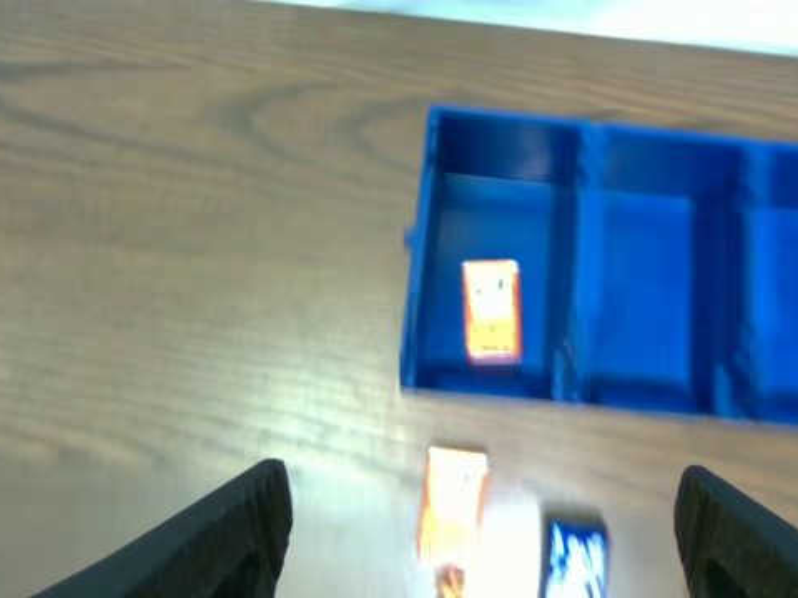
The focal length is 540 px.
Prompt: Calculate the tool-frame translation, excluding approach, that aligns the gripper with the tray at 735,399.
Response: The in-plane displacement from the gripper axis to the tray at 735,399 amounts to 14.3 cm right and 11.9 cm down.

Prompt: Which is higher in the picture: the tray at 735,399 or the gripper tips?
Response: In the picture, the tray at 735,399 appears higher than the gripper tips.

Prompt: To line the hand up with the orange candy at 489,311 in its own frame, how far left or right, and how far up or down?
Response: It's 0.5 cm left and 9.0 cm down in the gripper's frame.

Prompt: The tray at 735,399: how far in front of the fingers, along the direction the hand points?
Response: Close to 19.6 cm.

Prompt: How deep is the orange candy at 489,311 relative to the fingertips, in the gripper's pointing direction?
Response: It's 24.2 cm.

